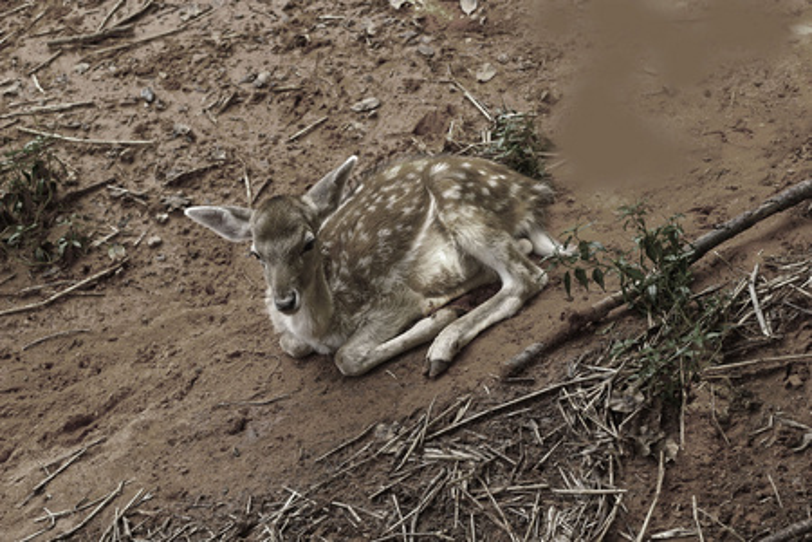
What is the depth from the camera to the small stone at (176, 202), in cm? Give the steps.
Edge pixels: (161, 202), (191, 200)
Real size across the view ≈ 25.6 cm
Size in the image = √((191 - 161)² + (202 - 200)²) = 30 px
Focal length ≈ 860 px
Depth = focal length × real size / size in the image = 860 × 25.6 / 30 = 733.9 cm
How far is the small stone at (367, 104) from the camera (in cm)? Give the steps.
Edge pixels: (350, 108), (380, 100)
Real size across the view ≈ 27.1 cm
Size in the image = √((380 - 350)² + (108 - 100)²) = 31 px
Depth = focal length × real size / size in the image = 860 × 27.1 / 31 = 751.8 cm
